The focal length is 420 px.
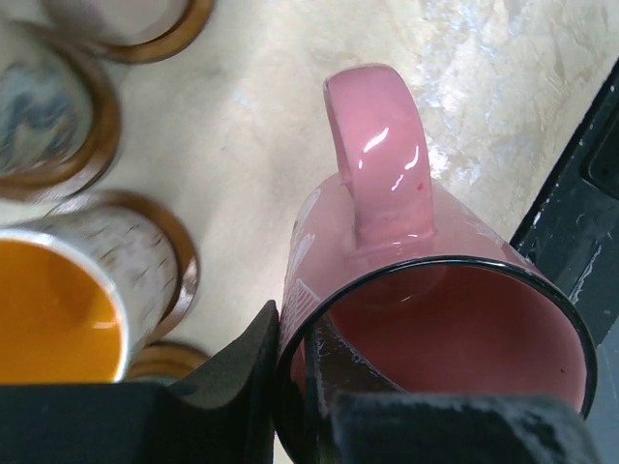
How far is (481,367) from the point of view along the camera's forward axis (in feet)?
0.467

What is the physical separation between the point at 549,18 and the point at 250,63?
22.3 centimetres

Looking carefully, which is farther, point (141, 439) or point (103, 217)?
point (103, 217)

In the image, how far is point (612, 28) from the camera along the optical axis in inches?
12.20

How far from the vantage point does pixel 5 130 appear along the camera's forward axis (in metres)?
0.162

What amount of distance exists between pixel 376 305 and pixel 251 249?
142mm

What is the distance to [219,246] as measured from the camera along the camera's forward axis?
0.294 meters

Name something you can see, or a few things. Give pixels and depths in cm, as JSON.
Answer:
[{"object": "pink mug", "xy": [443, 329], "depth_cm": 16.0}]

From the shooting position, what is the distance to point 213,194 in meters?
0.288

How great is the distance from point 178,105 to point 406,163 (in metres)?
0.224

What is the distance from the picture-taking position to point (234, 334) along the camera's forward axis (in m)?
0.306

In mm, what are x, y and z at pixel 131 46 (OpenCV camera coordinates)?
(-110, -114, 257)

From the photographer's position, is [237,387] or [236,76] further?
[236,76]

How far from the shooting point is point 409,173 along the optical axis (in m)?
0.094

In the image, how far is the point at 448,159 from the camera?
30.8cm

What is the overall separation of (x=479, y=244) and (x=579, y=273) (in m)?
0.290

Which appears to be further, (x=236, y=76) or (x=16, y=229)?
(x=236, y=76)

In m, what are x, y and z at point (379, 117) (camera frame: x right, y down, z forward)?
(0.016, -0.026, 0.094)
